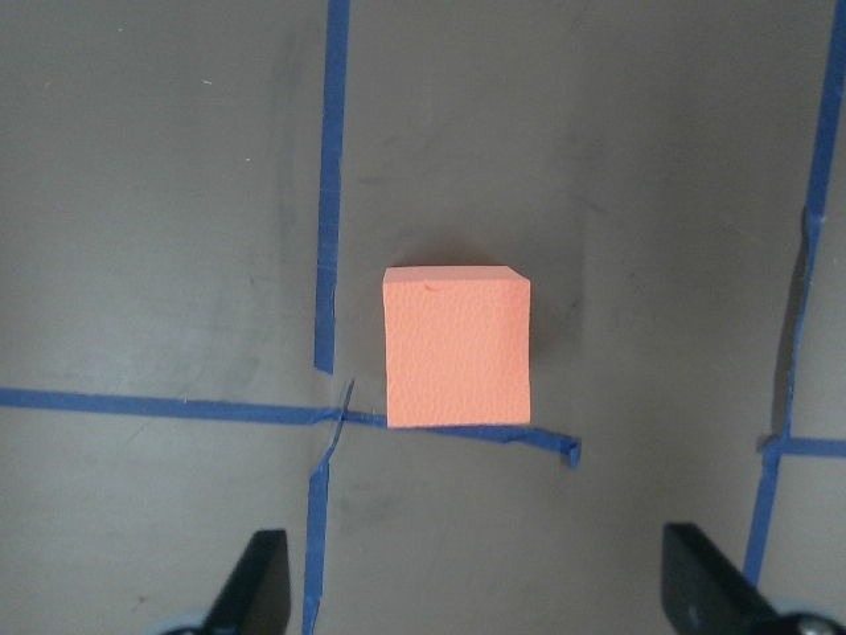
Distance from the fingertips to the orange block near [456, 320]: 101 millimetres.
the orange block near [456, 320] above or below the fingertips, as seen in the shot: Above.
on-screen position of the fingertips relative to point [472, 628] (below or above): Above.
